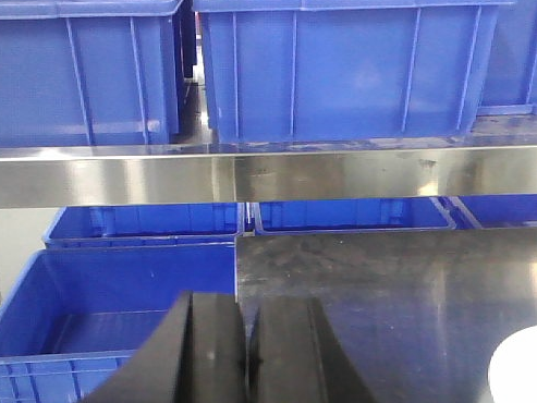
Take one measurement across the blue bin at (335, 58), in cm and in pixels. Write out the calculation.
True size ~ 32.0 cm
Edge pixels: (204, 58), (487, 58)
Size in the image = 487 - 204 = 283 px
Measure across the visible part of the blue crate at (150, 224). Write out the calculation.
True size ~ 43.3 cm
Edge pixels: (49, 228), (245, 222)
Size in the image = sqrt((245 - 49)**2 + (228 - 222)**2) = 196 px
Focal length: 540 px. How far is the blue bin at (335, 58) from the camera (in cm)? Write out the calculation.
Depth = focal length * true size / size in the image = 540 * 32.0 / 283 = 61.1 cm
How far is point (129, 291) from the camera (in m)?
1.174
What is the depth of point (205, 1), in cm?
57.3
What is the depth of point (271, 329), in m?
0.099
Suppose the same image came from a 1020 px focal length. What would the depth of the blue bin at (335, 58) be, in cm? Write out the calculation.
Depth = focal length * true size / size in the image = 1020 * 32.0 / 283 = 115.3 cm
